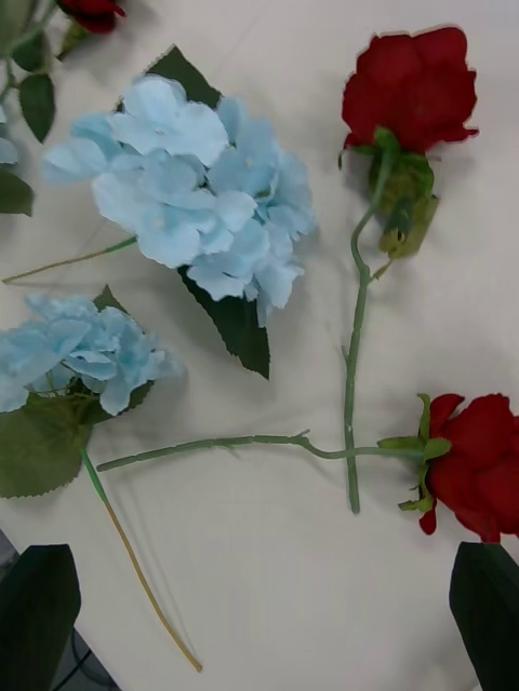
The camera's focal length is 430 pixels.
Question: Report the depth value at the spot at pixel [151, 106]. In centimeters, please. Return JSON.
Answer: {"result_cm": 23}

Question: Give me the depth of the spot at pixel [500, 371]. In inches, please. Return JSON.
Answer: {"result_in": 11}

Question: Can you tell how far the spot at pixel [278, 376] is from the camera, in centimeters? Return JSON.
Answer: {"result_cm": 32}

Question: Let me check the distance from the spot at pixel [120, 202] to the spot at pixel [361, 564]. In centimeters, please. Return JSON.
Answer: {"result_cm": 28}

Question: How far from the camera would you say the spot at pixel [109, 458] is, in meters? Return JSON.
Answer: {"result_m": 0.35}

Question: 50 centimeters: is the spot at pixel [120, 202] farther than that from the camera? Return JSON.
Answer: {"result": false}

